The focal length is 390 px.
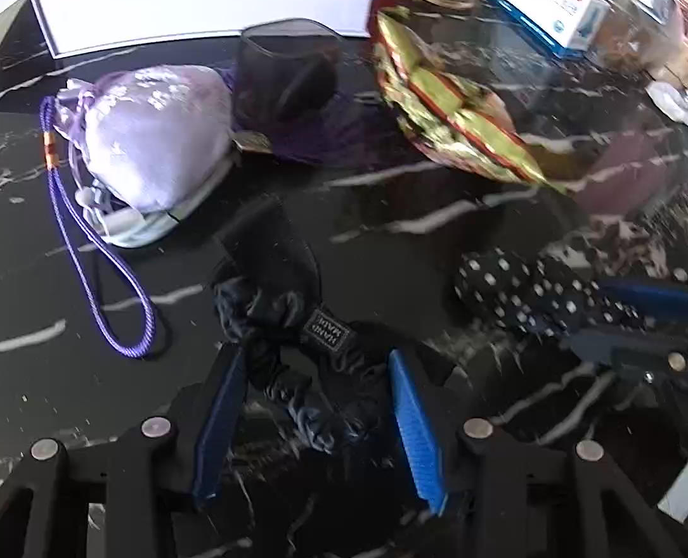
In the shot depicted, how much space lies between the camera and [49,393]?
0.111m

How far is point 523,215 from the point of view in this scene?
0.182m

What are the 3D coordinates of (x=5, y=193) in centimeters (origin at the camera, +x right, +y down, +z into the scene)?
(-17.3, -4.0, 14.0)

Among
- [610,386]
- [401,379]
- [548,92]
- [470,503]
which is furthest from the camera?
[548,92]

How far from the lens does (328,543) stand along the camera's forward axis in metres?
0.109

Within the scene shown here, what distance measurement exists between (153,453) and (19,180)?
0.567 ft

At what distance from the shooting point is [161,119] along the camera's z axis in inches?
4.76

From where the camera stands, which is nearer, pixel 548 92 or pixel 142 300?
pixel 142 300

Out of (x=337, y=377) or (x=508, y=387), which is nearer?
(x=337, y=377)

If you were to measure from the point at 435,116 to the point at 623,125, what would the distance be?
9.70 inches

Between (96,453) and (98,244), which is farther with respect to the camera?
(98,244)

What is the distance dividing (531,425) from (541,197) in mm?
120

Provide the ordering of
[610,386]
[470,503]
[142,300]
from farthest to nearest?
[610,386], [142,300], [470,503]

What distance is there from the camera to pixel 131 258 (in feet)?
0.460

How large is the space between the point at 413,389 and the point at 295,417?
0.041 m

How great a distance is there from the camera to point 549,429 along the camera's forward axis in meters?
0.137

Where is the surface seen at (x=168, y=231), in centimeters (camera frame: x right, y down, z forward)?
(-7.2, -1.9, 14.8)

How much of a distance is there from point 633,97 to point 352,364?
402 millimetres

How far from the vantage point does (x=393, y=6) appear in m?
0.265

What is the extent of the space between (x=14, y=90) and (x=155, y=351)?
0.222 m

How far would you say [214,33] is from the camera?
0.683 ft

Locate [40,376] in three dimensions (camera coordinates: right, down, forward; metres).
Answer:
(-0.115, 0.041, 0.113)

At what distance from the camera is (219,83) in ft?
0.460
